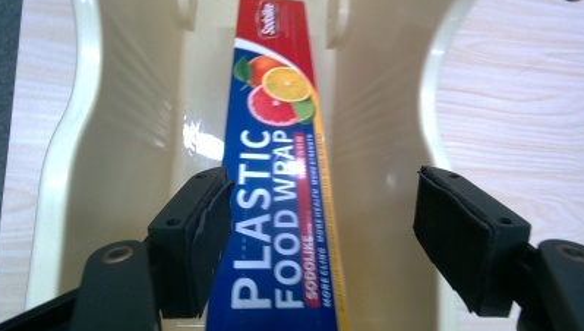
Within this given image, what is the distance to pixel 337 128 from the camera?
0.286 meters

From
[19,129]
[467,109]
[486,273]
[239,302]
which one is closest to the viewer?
[486,273]

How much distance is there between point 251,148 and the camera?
15.4 centimetres

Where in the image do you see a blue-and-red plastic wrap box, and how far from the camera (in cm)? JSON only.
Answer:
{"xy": [283, 213], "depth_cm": 13.6}

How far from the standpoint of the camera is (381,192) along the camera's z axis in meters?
0.197

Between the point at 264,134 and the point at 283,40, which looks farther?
the point at 283,40

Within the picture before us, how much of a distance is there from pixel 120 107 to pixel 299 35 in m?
0.126

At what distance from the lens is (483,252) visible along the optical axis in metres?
0.071

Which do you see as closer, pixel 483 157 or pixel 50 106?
pixel 50 106

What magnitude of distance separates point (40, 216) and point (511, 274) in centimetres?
14.6

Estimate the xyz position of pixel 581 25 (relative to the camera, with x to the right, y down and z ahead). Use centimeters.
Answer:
(32.9, -15.9, 36.0)

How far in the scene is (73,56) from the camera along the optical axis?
265 millimetres

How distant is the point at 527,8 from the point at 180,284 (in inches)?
17.50

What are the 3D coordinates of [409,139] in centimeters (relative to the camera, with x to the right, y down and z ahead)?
(6.3, -1.4, 17.1)

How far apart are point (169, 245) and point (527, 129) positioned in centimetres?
39.3

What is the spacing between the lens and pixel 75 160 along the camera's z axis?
12.0cm

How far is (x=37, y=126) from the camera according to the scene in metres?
0.258

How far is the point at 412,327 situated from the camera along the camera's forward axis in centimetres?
15.4
